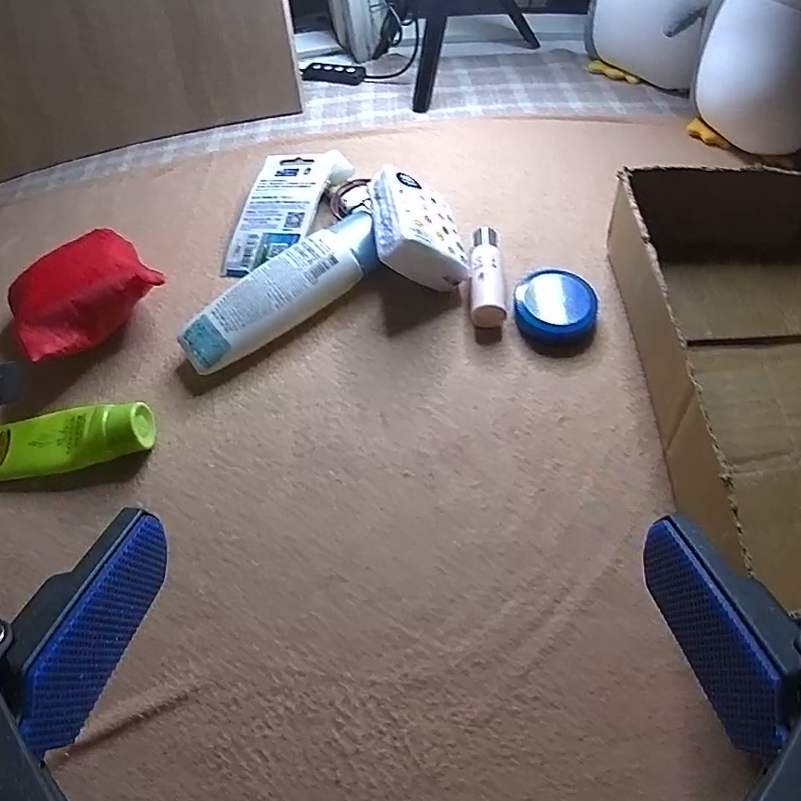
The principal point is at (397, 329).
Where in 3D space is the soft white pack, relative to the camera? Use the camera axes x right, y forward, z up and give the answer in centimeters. 1.0, 32.9, 7.1
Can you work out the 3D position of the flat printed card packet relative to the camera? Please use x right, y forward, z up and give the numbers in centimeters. -8.9, 39.3, 9.6
